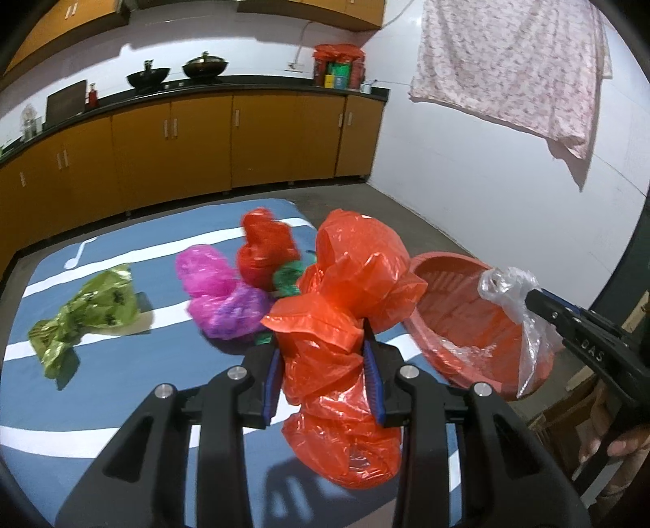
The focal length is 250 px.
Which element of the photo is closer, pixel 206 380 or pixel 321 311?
pixel 321 311

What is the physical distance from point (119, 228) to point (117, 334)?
1.464m

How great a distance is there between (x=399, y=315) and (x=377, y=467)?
7.3cm

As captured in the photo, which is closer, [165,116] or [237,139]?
[165,116]

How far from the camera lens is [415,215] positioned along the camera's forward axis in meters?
1.721

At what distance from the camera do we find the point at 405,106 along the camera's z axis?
1.484 meters

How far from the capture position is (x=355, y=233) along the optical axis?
0.107 meters

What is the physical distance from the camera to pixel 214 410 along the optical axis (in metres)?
0.055

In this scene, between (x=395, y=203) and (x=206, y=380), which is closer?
(x=206, y=380)

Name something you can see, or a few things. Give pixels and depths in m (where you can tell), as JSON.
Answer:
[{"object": "blue striped cloth", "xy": [122, 406]}, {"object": "orange plastic bag", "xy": [345, 325], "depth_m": 0.096}, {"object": "clear plastic bag", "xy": [508, 292]}, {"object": "green foil scrap", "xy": [289, 278], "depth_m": 0.220}]

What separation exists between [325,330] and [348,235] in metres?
0.041

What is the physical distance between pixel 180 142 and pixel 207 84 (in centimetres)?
45.9

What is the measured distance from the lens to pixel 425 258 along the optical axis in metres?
0.372

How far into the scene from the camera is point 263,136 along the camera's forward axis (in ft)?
4.602

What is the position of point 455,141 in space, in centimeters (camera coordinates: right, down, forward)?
(81.2, -76.6, 125.7)

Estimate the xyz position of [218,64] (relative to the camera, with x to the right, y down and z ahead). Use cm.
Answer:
(-66.5, -126.4, 107.9)

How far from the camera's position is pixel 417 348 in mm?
233

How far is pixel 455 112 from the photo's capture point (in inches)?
46.10
